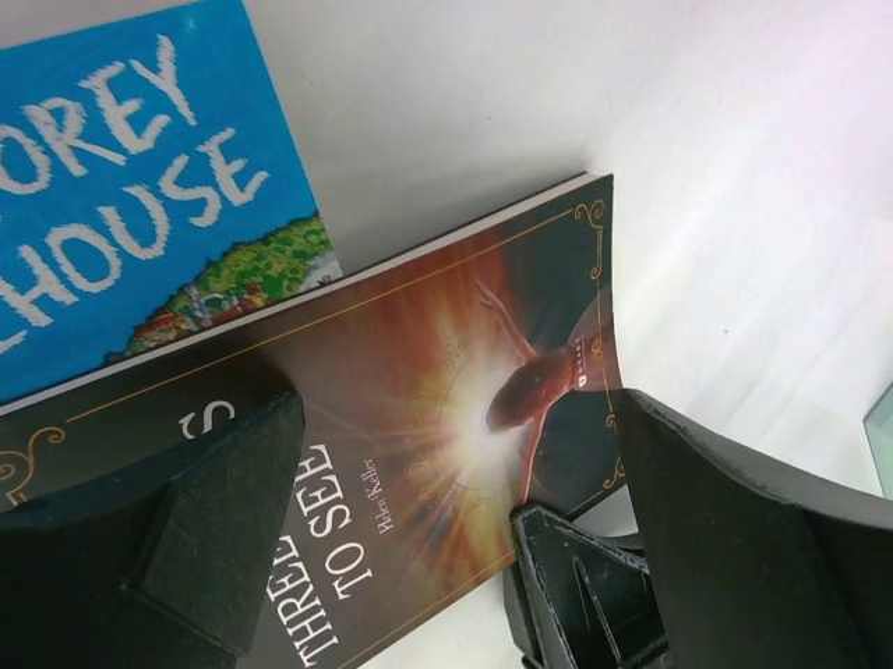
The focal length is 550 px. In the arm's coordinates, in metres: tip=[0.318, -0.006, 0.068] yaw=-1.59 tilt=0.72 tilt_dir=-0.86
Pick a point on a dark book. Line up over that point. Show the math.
Dark book: at (454, 372)
Where the gripper would land: (408, 366)
Gap right in the picture ≈ 0.017 m
Gap up in the picture ≈ -0.008 m
Picture right, in the arm's axes = (cos(yaw), sin(yaw)) = (cos(-1.59), sin(-1.59)) = (-0.019, -1.000)
Picture up, in the arm's axes = (-sin(yaw), cos(yaw)) = (1.000, -0.019)
Move = gap right × picture right + gap up × picture up = 0.017 × (-0.019, -1.000) + (-0.008) × (1.000, -0.019) = (-0.008, -0.017) m
Goal = tip + move = (0.318, -0.006) + (-0.008, -0.017) = (0.310, -0.023) m
Distance to move = √((-0.008)² + (-0.017)²) = 0.019 m
Already lined up (within 0.02 m)? 0.019 < 0.02, so yes
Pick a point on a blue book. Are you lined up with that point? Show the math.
Blue book: at (159, 212)
Where the gripper would land: (408, 366)
Gap right in the picture ≈ -0.059 m
Gap up in the picture ≈ 0.054 m
Picture right, in the arm's axes = (cos(yaw), sin(yaw)) = (cos(-1.59), sin(-1.59)) = (-0.019, -1.000)
Picture up, in the arm's axes = (-sin(yaw), cos(yaw)) = (1.000, -0.019)
Move = gap right × picture right + gap up × picture up = -0.059 × (-0.019, -1.000) + 0.054 × (1.000, -0.019) = (0.055, 0.058) m
Goal = tip + move = (0.318, -0.006) + (0.055, 0.058) = (0.373, 0.052) m
Distance to move = √(0.055² + 0.058²) = 0.080 m
Lined up (within 0.02 m)? 0.080 ≥ 0.02, so no
